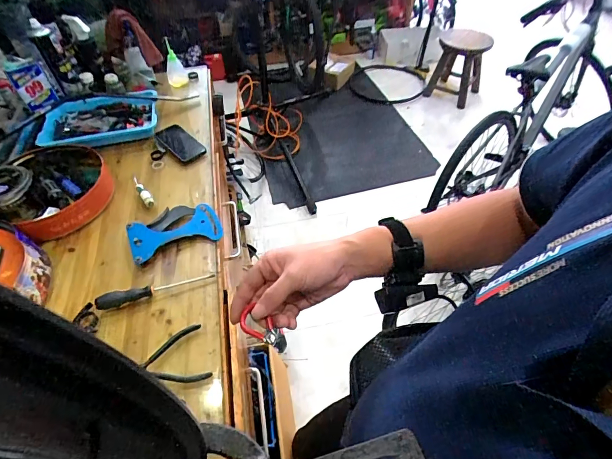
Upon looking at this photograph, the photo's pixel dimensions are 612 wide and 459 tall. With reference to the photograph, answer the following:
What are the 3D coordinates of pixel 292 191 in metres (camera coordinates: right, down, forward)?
(-0.079, -0.224, 2.155)

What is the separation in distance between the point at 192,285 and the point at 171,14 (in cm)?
171.5

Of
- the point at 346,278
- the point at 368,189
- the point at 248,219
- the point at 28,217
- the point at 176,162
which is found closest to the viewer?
the point at 346,278

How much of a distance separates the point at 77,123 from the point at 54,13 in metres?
0.32

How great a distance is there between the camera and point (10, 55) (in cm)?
117.3

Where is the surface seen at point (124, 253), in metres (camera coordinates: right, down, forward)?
(-0.408, 0.054, 0.811)

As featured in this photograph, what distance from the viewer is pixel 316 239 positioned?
2.11m

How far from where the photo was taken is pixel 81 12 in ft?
3.34

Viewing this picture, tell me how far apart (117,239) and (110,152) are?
280 millimetres

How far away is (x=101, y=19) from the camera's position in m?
1.03

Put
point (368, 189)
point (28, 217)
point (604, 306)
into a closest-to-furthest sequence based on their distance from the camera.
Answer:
point (604, 306)
point (28, 217)
point (368, 189)

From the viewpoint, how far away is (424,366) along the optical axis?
276 mm

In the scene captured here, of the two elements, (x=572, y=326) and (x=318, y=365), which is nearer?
(x=572, y=326)

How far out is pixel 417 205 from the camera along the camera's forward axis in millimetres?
2378

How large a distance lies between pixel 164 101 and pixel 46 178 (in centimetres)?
42.6

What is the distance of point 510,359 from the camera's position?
198 mm

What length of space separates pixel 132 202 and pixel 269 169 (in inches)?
56.35

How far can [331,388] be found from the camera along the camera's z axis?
128.1 cm

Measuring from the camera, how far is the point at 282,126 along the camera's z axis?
241.6 cm

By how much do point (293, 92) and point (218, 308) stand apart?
225.0 cm

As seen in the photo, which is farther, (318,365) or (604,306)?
(318,365)

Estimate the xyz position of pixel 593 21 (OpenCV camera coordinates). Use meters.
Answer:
(1.402, -1.010, 1.762)

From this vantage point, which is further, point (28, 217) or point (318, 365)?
point (318, 365)
